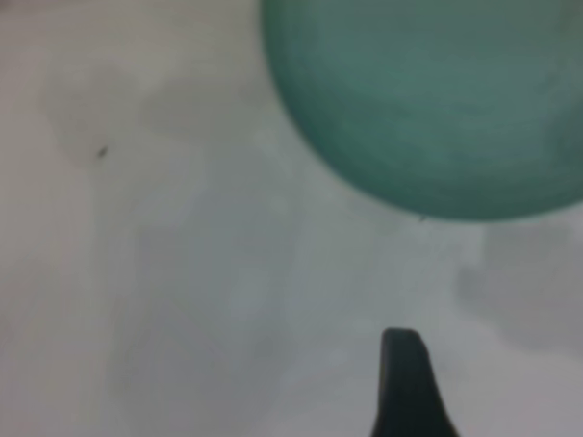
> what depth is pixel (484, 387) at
0.277 meters
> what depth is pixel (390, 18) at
0.275 meters
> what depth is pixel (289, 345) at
0.313 meters
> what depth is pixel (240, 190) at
0.316 meters
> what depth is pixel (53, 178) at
0.361 meters
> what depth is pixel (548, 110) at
0.253 meters
